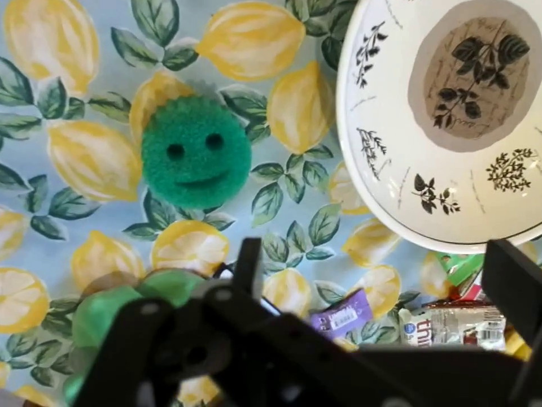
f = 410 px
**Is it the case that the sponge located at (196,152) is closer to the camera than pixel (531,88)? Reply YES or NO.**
YES

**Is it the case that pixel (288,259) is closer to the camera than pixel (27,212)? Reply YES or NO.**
NO

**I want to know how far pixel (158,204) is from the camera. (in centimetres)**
~41.4 centimeters

